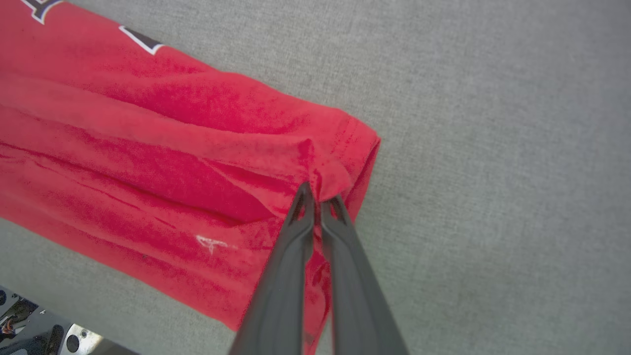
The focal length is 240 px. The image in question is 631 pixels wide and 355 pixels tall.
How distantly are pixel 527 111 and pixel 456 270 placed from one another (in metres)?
0.109

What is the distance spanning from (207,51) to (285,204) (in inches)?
4.42

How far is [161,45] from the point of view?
0.152 metres

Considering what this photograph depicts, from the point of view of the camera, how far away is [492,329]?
5.50 inches

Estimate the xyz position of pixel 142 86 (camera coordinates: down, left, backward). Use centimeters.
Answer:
(-5.5, 10.6, -14.8)

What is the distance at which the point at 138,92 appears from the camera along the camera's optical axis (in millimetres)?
149

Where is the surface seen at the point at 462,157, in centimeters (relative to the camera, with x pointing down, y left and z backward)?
(-1.1, -9.0, -14.5)

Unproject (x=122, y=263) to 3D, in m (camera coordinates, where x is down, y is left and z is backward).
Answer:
(0.057, 0.123, -0.153)

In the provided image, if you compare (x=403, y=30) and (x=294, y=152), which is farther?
(x=403, y=30)

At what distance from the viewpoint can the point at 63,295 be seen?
162 mm

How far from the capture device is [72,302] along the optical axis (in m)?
0.162

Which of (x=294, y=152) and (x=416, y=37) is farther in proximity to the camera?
(x=416, y=37)

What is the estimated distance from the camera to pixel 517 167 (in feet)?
0.473

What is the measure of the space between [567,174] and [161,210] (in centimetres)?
25.0

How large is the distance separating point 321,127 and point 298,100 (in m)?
0.023

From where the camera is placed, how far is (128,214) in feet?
0.478

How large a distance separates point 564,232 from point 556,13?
0.484ft

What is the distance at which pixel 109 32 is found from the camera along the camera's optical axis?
0.503 feet

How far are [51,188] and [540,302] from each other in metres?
0.312

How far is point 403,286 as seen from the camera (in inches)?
5.64
